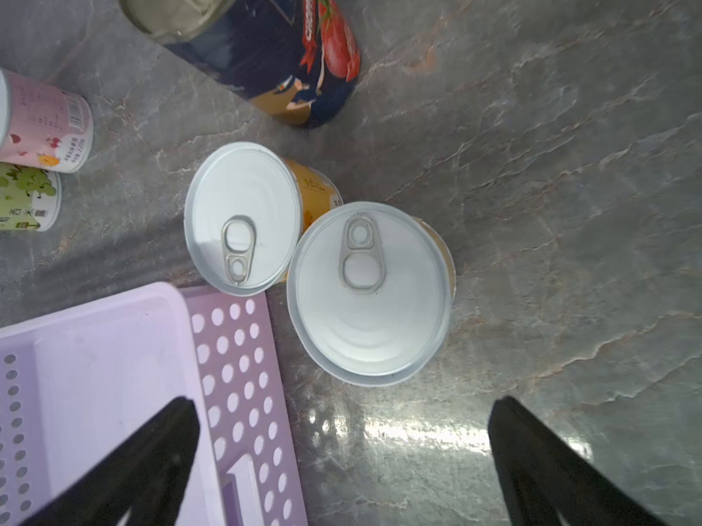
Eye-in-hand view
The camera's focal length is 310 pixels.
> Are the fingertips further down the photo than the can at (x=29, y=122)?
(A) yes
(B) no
(A) yes
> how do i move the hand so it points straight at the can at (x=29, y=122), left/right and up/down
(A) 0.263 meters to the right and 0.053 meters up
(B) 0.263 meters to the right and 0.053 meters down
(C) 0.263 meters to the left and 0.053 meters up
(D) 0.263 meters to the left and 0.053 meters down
(C) 0.263 meters to the left and 0.053 meters up
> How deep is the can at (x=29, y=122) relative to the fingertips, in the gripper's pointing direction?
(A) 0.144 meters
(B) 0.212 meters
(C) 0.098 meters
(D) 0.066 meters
(B) 0.212 meters
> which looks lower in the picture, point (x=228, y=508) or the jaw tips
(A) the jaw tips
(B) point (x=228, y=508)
(B) point (x=228, y=508)
